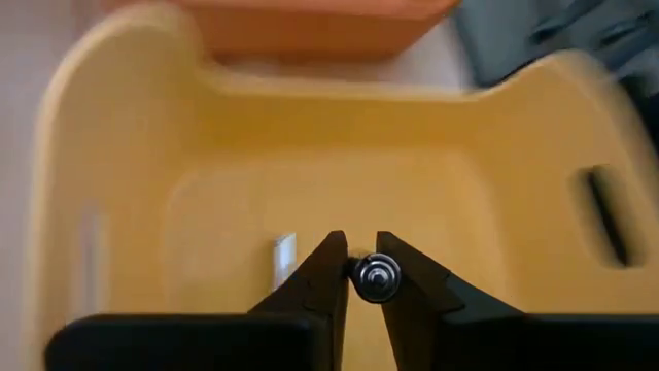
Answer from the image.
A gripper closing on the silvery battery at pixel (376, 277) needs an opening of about 12 mm.
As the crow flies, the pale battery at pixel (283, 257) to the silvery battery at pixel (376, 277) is 88 mm.
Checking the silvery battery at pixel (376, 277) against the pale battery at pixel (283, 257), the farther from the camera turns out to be the pale battery.
